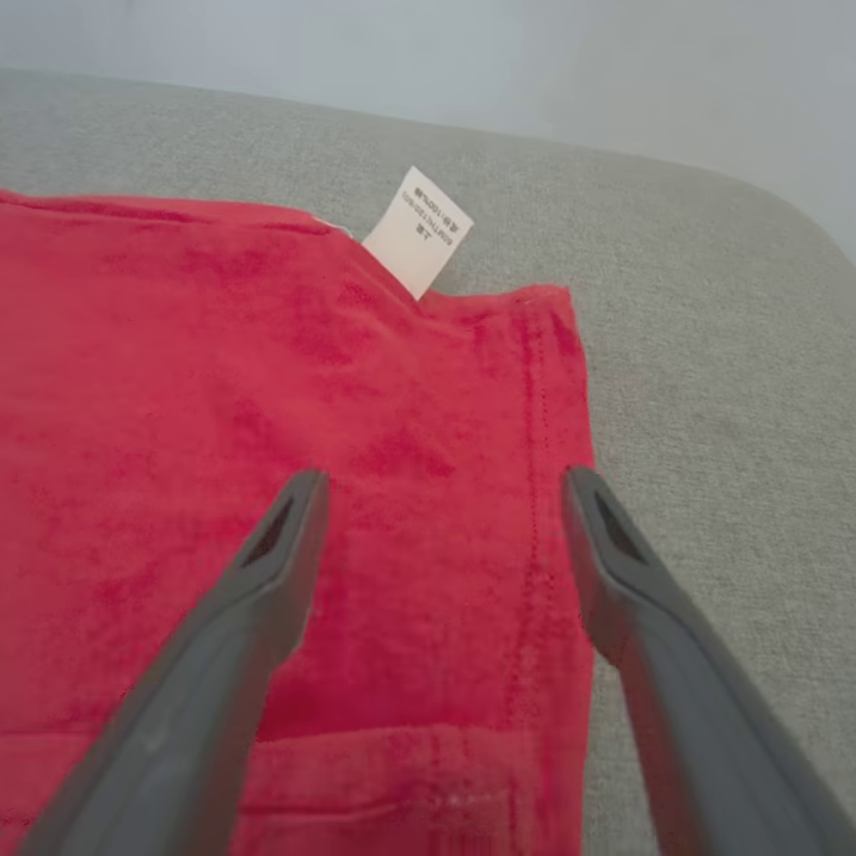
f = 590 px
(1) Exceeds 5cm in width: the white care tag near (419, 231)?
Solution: No
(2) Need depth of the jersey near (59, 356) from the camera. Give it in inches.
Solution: 6.0in
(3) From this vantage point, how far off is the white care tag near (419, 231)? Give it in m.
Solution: 0.174m
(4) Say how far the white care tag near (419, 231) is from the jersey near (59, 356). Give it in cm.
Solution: 10.4cm
